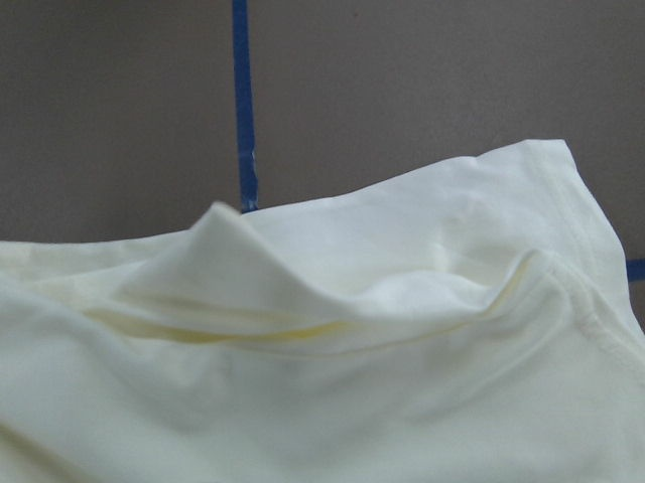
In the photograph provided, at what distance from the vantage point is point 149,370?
20.6cm

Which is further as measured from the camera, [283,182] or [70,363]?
[283,182]

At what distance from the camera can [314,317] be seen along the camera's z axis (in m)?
0.208

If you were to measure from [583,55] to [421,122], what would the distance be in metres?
0.101

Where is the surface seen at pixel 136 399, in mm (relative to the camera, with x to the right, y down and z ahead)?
(-82, 70, 203)

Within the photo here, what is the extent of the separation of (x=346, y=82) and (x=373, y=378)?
0.170 m

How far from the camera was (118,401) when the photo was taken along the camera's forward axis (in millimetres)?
203

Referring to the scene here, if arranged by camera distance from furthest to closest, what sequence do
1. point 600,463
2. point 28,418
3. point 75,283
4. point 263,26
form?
point 263,26 → point 75,283 → point 28,418 → point 600,463

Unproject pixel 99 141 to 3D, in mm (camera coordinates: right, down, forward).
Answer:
(-132, -58, 274)

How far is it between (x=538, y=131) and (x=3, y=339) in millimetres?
288

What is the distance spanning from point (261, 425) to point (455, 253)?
116 millimetres

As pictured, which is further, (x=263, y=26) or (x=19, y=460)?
(x=263, y=26)

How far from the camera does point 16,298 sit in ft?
0.757

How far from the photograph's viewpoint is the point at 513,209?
0.225m

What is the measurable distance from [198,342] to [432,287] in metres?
0.110

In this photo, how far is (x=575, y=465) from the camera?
0.181 metres

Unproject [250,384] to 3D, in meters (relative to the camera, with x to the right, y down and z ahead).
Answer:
(-0.032, 0.063, 0.203)

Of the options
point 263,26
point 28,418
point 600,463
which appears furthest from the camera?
point 263,26

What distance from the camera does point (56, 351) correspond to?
0.213 meters

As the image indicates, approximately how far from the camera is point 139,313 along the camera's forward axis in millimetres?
218

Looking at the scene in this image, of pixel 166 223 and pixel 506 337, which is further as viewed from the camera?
pixel 166 223

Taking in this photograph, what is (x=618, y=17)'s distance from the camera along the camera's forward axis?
27.1cm

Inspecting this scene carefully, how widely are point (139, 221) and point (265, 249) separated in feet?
0.250
